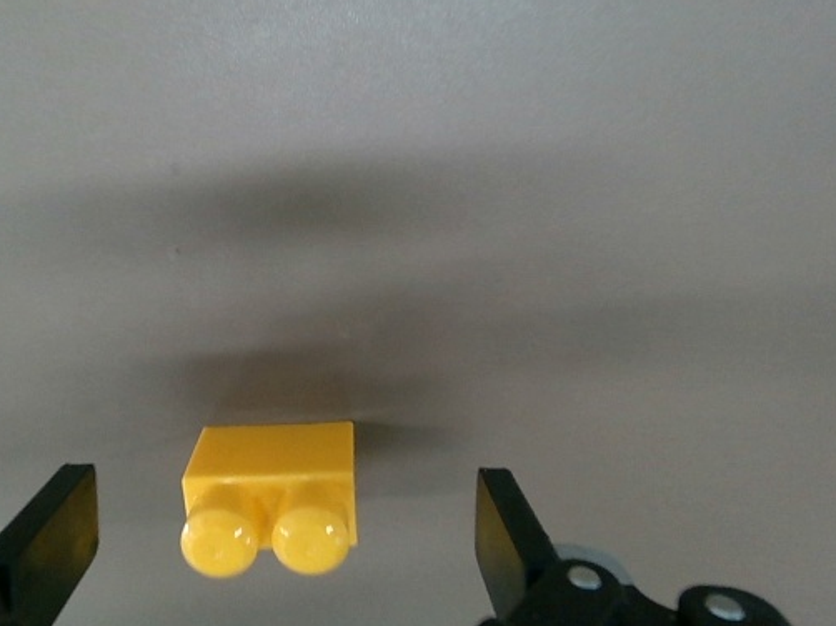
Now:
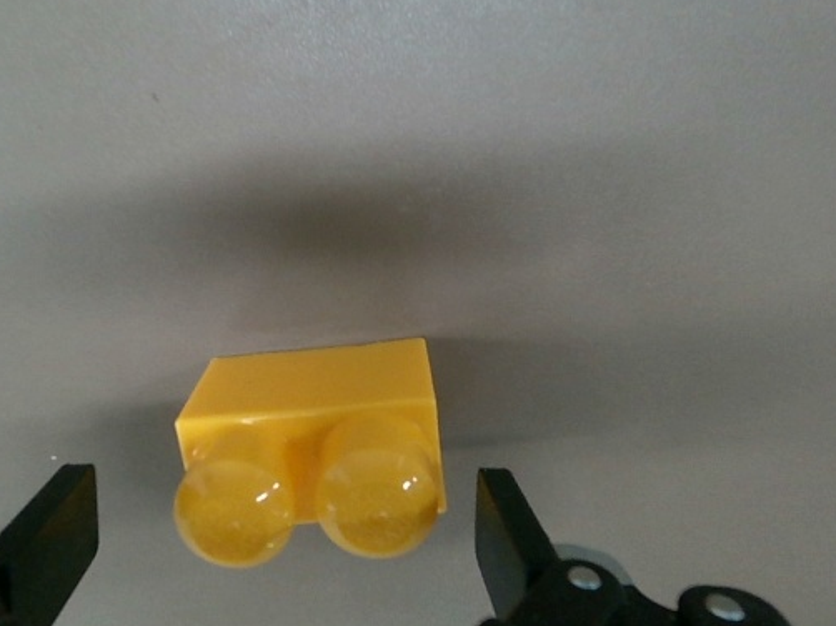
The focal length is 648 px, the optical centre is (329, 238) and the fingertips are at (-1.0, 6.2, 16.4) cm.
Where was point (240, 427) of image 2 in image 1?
[225, 485]
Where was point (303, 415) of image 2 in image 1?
[267, 479]
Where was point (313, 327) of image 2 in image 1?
[277, 410]
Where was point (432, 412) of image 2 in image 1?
[351, 480]
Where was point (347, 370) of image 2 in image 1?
[298, 445]
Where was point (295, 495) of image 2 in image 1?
[259, 532]
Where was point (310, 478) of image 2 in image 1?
[269, 521]
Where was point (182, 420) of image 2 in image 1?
[186, 477]
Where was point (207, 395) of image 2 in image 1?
[202, 458]
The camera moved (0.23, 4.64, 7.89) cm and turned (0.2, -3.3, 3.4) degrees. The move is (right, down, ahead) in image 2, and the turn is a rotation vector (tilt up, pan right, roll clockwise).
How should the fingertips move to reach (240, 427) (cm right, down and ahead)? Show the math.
Same point in image 1: (225, 485)
Lens distortion: small
With the camera's turn undone = (225, 485) rotated by (-0.2, 3.3, -3.4) degrees = (278, 490)
Shift in y = 490 - 427 = 63 px
Pixels from centre = 490 - 238 = 252 px
Depth = (focal length * move down - pixels from centre * move ahead) / shift = (648 * 4.64 - 252 * 7.89) / 63 = (3006.72 - 1988.28) / 63 = 1018.44 / 63 = 16.2 cm
Right of the camera = (x - centre x) * depth / focal length = (240 - 329) * 16.2 / 648 = -2.2 cm
Down from the camera = (y - centre y) * depth / focal length = (427 - 238) * 16.2 / 648 = 4.7 cm
From the fingertips = (right, down, depth) - fingertips = (-2.2, 4.7, 16.2) - (-1.0, 6.2, 16.4) = (-1.2, -1.5, -0.2) cm
Would the fingertips close on that exact spot? maybe
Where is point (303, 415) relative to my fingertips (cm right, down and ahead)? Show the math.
Same point in image 1: (267, 479)
Lens distortion: small
With the camera's turn undone = (267, 479) rotated by (-0.2, 3.3, -3.4) degrees = (319, 483)
Shift in y = 483 - 415 = 68 px
Pixels from centre = 483 - 238 = 245 px
Depth = (focal length * move down - pixels from centre * move ahead) / shift = (648 * 4.64 - 245 * 7.89) / 68 = (3006.72 - 1933.05) / 68 = 1073.67 / 68 = 15.8 cm
Right of the camera = (x - centre x) * depth / focal length = (303 - 329) * 15.8 / 648 = -0.6 cm
Down from the camera = (y - centre y) * depth / focal length = (415 - 238) * 15.8 / 648 = 4.3 cm
From the fingertips = (right, down, depth) - fingertips = (-0.6, 4.3, 15.8) - (-1.0, 6.2, 16.4) = (0.4, -1.9, -0.6) cm
Would the fingertips close on that exact spot? no
